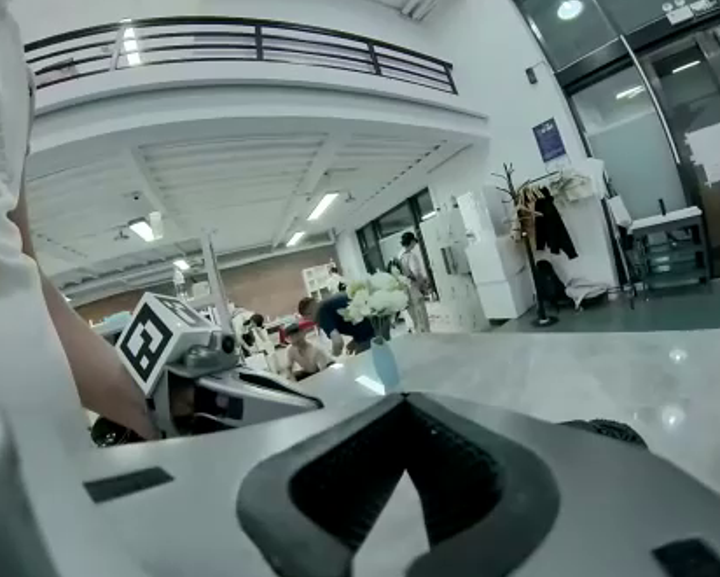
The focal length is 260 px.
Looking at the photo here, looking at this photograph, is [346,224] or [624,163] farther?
[346,224]

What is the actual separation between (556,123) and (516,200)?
3.302 feet

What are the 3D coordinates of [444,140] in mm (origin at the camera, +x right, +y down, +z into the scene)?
(990, -1804, 2793)

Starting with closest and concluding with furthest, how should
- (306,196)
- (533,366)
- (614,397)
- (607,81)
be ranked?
(614,397) < (533,366) < (607,81) < (306,196)

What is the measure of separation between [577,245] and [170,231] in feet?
16.947

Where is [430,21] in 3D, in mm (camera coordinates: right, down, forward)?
(863, -3919, 2664)

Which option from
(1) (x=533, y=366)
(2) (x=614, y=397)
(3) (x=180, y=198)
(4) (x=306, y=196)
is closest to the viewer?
(2) (x=614, y=397)

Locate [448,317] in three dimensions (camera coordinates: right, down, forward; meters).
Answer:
(1.237, 0.429, 3.609)

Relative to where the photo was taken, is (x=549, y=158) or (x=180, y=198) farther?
(x=180, y=198)

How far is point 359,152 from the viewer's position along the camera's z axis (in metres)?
2.947

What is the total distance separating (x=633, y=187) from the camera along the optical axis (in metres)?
1.675

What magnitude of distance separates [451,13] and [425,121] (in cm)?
218.4

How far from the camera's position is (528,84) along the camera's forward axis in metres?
2.042

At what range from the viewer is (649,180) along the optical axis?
1.517 m

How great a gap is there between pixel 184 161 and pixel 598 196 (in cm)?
402.6

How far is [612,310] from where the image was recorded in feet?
5.958

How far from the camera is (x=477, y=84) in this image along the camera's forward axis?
2.512m

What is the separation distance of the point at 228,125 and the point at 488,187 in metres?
2.696

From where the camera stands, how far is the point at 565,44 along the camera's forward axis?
63.97 inches

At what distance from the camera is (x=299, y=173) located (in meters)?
3.156

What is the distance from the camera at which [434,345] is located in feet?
2.785

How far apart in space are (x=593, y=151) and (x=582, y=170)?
51.2cm

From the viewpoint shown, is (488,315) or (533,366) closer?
(533,366)
